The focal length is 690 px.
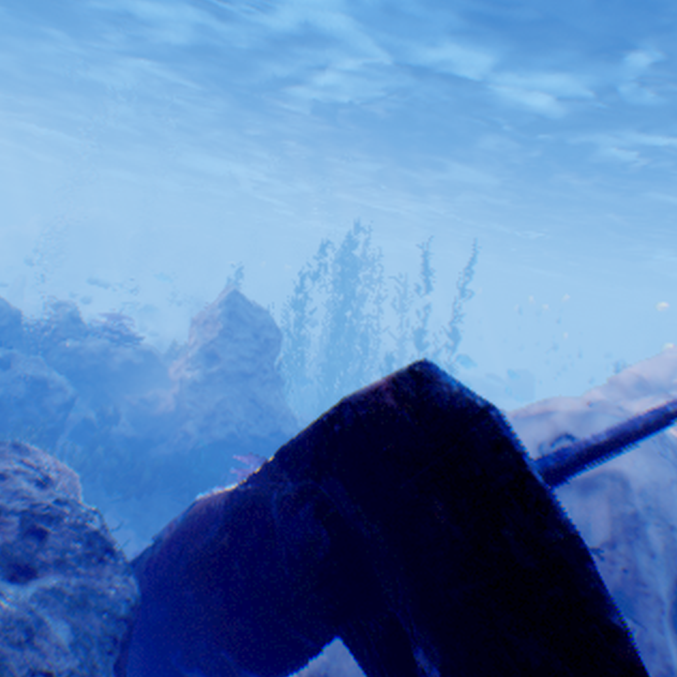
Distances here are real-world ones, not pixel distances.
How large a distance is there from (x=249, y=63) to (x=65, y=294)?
28.9m

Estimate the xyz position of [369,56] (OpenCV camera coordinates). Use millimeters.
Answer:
(944, -8823, 20356)

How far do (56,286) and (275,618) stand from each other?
142 ft

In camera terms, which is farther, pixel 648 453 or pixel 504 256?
pixel 504 256

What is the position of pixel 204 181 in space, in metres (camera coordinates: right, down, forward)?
(-9.88, -11.76, 48.52)

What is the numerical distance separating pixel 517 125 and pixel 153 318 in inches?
1223

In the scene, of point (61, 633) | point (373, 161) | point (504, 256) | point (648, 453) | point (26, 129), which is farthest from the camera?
point (504, 256)

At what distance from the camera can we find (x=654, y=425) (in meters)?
3.76

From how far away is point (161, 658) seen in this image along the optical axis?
6.24 meters

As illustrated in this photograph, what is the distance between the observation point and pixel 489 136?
2597cm

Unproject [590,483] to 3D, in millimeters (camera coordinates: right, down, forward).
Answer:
(2725, 1500, 8008)

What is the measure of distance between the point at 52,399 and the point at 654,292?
184ft

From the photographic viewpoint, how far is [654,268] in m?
48.0

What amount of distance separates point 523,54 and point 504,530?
18.9 metres

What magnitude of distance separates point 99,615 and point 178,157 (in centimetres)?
4001

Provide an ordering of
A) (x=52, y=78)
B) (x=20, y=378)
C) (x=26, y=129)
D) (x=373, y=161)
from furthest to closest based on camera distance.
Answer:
1. (x=26, y=129)
2. (x=373, y=161)
3. (x=52, y=78)
4. (x=20, y=378)

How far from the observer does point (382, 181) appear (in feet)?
122

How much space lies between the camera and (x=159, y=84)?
27.2 m

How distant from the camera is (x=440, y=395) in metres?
2.05

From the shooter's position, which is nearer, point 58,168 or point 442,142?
point 442,142

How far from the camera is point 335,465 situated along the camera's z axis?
288 cm

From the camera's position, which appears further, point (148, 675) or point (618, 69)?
point (618, 69)

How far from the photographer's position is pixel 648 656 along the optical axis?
696 centimetres
